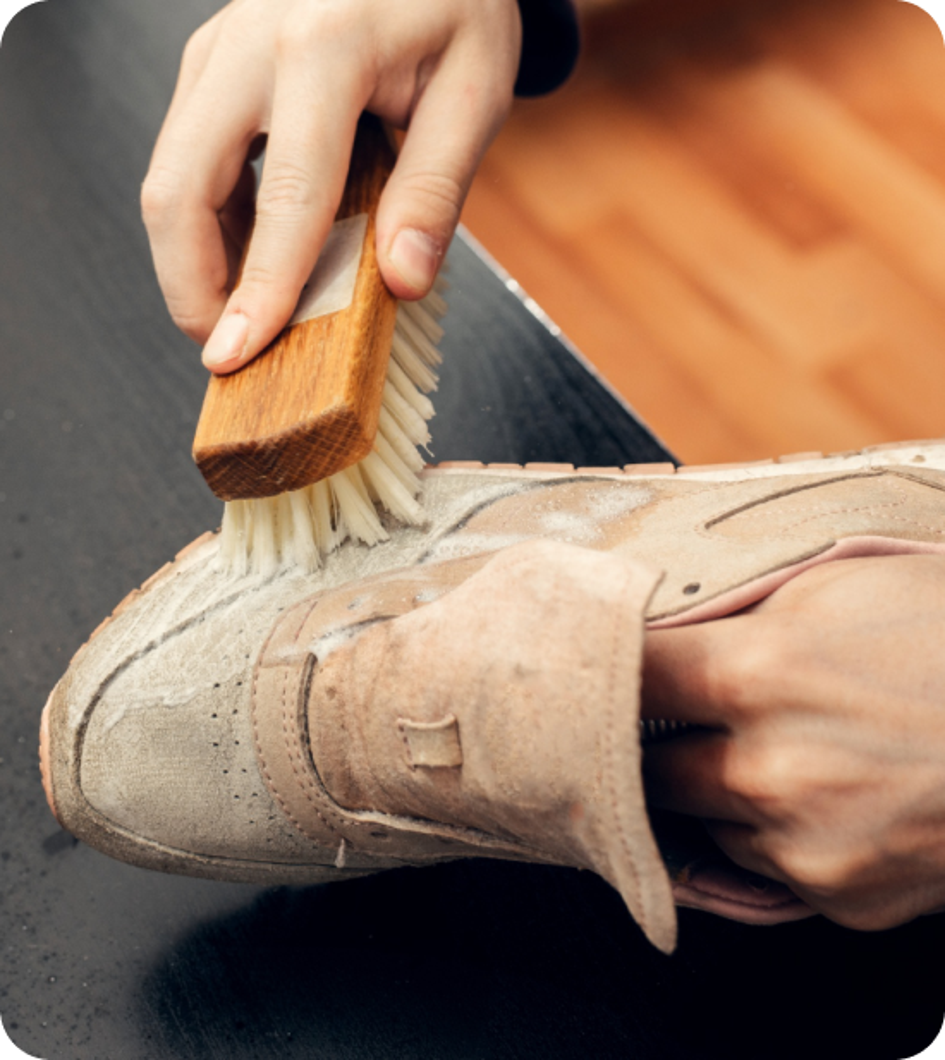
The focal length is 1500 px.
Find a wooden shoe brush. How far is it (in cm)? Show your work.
Location: (325, 401)
Endpoints: (270, 572), (380, 126)
Size in the image = √((380 - 270)² + (572 - 126)²) = 459 px
True size ≈ 11.8 cm
Depth = focal length · true size / size in the image = 1500 · 11.8 / 459 = 38.6 cm
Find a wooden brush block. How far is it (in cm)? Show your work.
Location: (308, 373)
Endpoints: (249, 497), (390, 146)
Size in the image = √((390 - 249)² + (497 - 146)²) = 378 px
True size ≈ 9.3 cm
Depth = focal length · true size / size in the image = 1500 · 9.3 / 378 = 36.9 cm
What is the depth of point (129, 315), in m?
0.535
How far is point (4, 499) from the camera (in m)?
0.485
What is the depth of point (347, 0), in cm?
41.0
